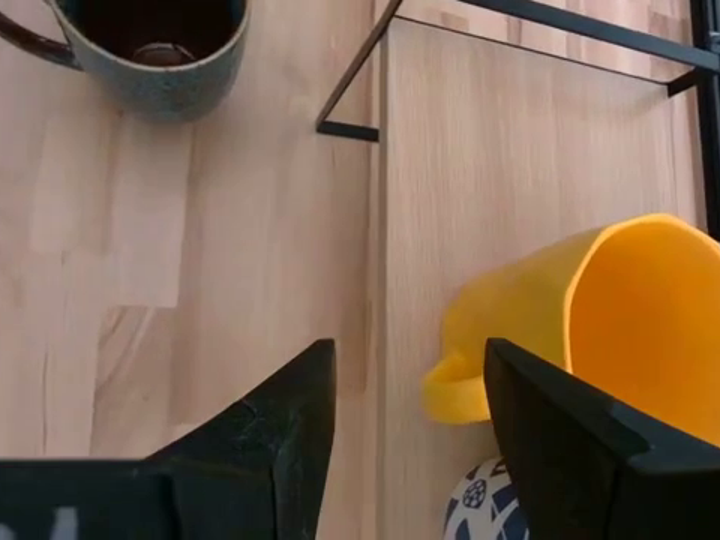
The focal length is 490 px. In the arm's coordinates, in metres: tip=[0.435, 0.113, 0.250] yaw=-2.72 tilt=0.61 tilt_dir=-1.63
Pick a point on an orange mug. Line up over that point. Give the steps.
Orange mug: pixel (644, 330)
Spot straight below the gripper: (272, 356)
Offset right in the picture ≈ 0.131 m
Offset up in the picture ≈ 0.011 m
Picture right, in the arm's axes = (cos(yaw), sin(yaw)) = (cos(-2.72), sin(-2.72)) = (-0.912, -0.409)
Picture up, in the arm's axes = (-sin(yaw), cos(yaw)) = (0.409, -0.912)
Move = offset right · picture right + offset up · picture up = 0.131 · (-0.912, -0.409) + 0.011 · (0.409, -0.912) = (-0.115, -0.064) m
New position = tip + move = (0.435, 0.113) + (-0.115, -0.064) = (0.320, 0.049) m
Length of the move = √((-0.115)² + (-0.064)²) = 0.132 m
Lined up to begin with (within 0.02 m)? 0.132 ≥ 0.02, so no
